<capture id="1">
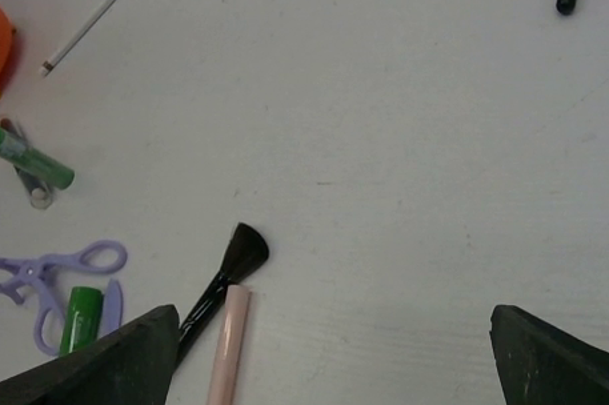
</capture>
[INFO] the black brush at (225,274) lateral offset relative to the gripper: left: 2.5 in
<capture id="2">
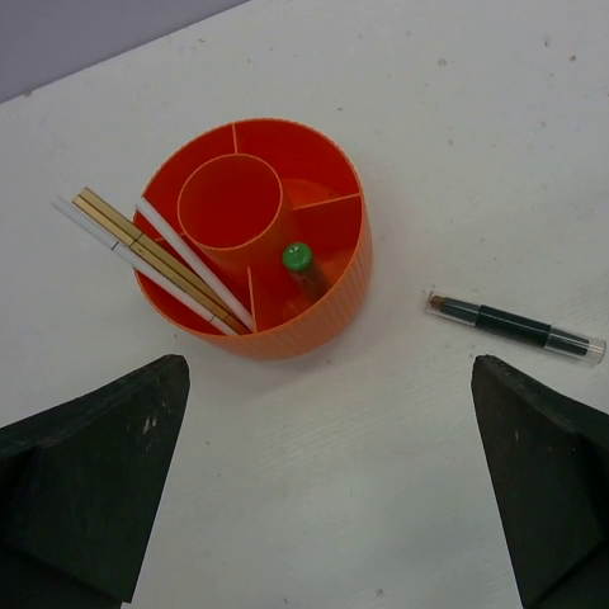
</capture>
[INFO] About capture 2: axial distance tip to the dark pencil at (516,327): 4.8 in
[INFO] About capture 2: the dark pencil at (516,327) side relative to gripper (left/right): right
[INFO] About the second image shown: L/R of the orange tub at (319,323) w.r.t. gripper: left
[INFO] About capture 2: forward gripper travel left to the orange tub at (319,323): 3.8 in
